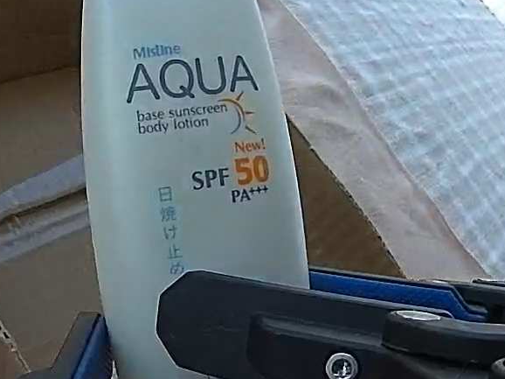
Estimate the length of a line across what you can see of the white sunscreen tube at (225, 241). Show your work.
Actual size ≈ 4.5 cm
Opposite edges: (94, 256), (304, 233)
Size in the image = √((304 − 94)² + (256 − 233)²) = 211 px
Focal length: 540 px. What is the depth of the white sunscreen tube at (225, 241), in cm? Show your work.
Distance = focal length × actual size ÷ size in the image = 540 × 4.5 ÷ 211 = 11.5 cm
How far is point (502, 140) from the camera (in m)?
0.572
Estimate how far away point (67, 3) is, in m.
0.266
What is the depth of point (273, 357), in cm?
8.2
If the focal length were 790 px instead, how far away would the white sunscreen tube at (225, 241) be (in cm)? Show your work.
Distance = focal length × actual size ÷ size in the image = 790 × 4.5 ÷ 211 = 16.8 cm
